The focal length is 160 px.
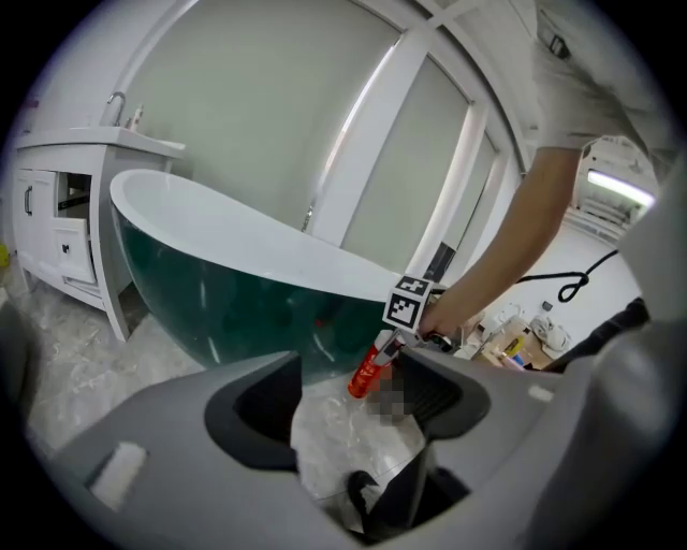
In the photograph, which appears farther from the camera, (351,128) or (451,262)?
(451,262)

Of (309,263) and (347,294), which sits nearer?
(347,294)

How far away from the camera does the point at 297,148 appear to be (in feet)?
2.612

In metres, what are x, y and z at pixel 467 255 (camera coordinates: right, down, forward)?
(1.445, -0.216, 1.655)

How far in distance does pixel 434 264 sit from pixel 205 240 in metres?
2.105

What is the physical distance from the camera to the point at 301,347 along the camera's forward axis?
0.399 m

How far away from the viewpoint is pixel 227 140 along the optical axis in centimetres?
61.8

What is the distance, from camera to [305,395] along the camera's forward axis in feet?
1.928

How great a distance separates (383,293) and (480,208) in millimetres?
1782

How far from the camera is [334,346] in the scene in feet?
1.583

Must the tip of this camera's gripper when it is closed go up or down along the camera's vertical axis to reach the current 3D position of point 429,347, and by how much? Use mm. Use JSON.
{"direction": "down", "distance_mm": 79}

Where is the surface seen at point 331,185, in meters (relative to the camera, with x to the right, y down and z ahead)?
(-0.082, -0.499, 0.849)

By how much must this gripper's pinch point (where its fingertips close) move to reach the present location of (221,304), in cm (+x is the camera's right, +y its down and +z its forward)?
(-21.0, -0.2, 11.5)

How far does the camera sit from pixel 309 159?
0.850 metres

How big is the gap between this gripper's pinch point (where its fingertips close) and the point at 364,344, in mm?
537

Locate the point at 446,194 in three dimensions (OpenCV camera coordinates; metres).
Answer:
(0.898, -0.703, 1.233)

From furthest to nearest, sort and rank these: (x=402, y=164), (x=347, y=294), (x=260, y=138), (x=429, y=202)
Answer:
(x=429, y=202) → (x=402, y=164) → (x=260, y=138) → (x=347, y=294)

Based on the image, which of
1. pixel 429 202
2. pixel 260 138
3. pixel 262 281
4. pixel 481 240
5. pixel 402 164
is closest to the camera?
pixel 262 281

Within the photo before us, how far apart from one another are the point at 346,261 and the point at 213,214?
29.55 inches

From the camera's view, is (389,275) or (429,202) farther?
(429,202)

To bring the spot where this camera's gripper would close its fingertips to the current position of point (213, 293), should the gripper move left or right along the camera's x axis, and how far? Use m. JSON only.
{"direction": "left", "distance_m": 0.212}

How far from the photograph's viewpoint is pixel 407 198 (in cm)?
115.6

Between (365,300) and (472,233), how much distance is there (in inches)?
78.64

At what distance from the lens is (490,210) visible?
1.463 m

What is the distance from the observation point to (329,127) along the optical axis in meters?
0.794

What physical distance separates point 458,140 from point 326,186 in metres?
1.413

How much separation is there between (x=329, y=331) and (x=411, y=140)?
4.548 ft
